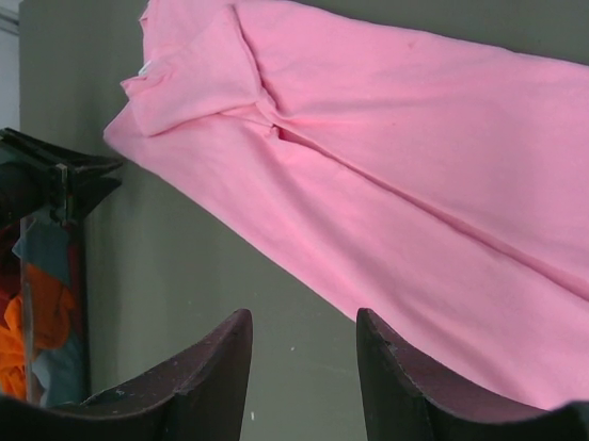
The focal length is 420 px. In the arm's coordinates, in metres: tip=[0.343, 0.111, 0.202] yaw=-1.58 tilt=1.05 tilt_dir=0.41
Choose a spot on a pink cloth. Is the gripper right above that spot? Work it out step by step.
Pink cloth: pixel (455, 186)
Going straight down, the gripper lands at: (452, 296)
Gap right in the picture ≈ 0.004 m
Gap up in the picture ≈ 0.079 m
Picture right, in the arm's axes = (cos(yaw), sin(yaw)) = (cos(-1.58), sin(-1.58)) = (-0.009, -1.000)
Picture up, in the arm's axes = (-sin(yaw), cos(yaw)) = (1.000, -0.009)
Move = gap right × picture right + gap up × picture up = 0.004 × (-0.009, -1.000) + 0.079 × (1.000, -0.009) = (0.079, -0.005) m
Goal = tip + move = (0.343, 0.111) + (0.079, -0.005) = (0.422, 0.106) m
Length of the move = √(0.079² + (-0.005)²) = 0.079 m
Lined up (within 0.02 m)? 0.079 ≥ 0.02, so no
